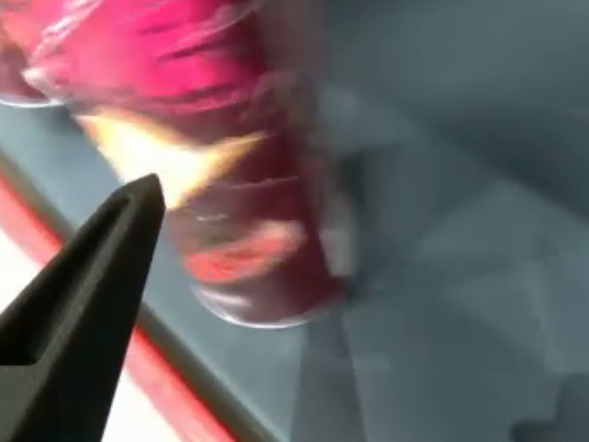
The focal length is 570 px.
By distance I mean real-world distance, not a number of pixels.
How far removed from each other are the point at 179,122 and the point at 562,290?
14.7cm

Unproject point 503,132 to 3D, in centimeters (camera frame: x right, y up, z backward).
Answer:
(9.1, 3.8, -23.8)

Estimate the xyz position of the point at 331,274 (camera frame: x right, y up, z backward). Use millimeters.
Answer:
(13, -18, -193)

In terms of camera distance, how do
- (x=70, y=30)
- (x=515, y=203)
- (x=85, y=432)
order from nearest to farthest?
(x=85, y=432) < (x=70, y=30) < (x=515, y=203)

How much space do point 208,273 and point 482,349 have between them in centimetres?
9.6

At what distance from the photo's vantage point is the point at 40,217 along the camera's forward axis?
0.262 meters

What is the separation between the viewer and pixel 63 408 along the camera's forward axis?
0.081 metres

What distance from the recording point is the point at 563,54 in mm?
255

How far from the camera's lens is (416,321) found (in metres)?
0.200

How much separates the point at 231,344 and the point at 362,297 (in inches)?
2.02

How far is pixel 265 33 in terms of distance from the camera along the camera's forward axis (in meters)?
0.114

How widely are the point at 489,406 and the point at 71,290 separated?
0.140m

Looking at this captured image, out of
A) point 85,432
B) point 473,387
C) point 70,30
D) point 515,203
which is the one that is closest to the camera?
point 85,432

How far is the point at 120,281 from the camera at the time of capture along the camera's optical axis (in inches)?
3.97

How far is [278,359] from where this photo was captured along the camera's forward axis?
20.3 cm

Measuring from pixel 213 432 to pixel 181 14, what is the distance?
0.457ft

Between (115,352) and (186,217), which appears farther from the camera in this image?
(186,217)

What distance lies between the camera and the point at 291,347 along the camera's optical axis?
0.205 metres

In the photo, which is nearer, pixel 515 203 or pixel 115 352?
pixel 115 352

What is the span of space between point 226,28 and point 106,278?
0.051 metres

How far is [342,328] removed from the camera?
205 millimetres

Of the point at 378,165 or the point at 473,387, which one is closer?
the point at 473,387

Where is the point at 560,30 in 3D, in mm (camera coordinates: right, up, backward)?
(130, 93, -263)
